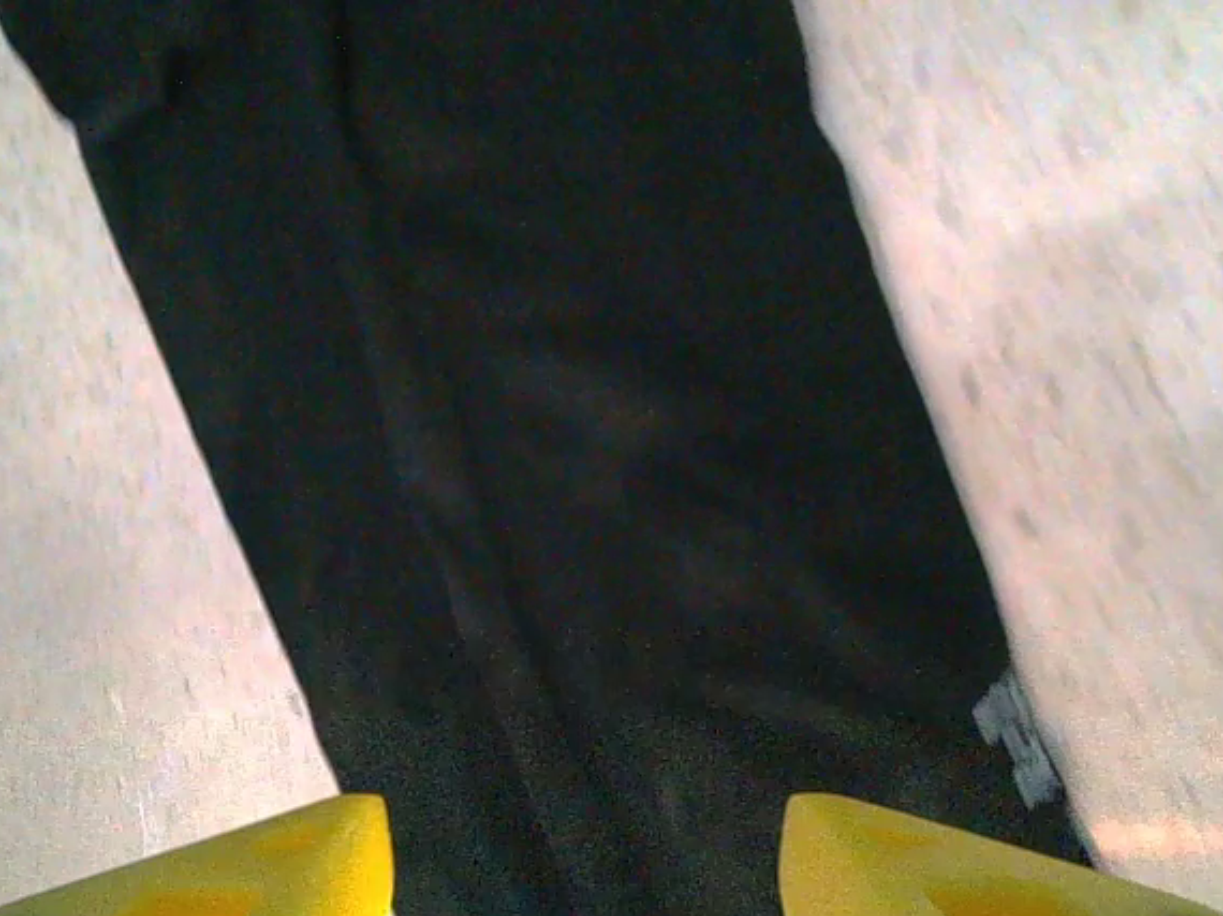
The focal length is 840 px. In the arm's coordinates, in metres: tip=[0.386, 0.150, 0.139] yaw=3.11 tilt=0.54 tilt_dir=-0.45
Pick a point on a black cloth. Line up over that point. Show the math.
Black cloth: pixel (509, 288)
Going straight down, the gripper lands at: (833, 556)
Error right in the image ~ -0.087 m
Error up in the image ~ 0.062 m
Image right, in the arm's axes = (cos(yaw), sin(yaw)) = (cos(3.11), sin(3.11)) = (-1.000, 0.032)
Image up, in the arm's axes = (-sin(yaw), cos(yaw)) = (-0.032, -1.000)
Move = error right * image right + error up * image up = -0.087 * (-1.000, 0.032) + 0.062 * (-0.032, -1.000) = (0.085, -0.065) m
Target = tip + move = (0.386, 0.150) + (0.085, -0.065) = (0.471, 0.085) m
Length of the move = sqrt(0.085**2 + (-0.065)**2) = 0.107 m
Lined up before moving (within 0.02 m)? 0.107 >= 0.02, so no
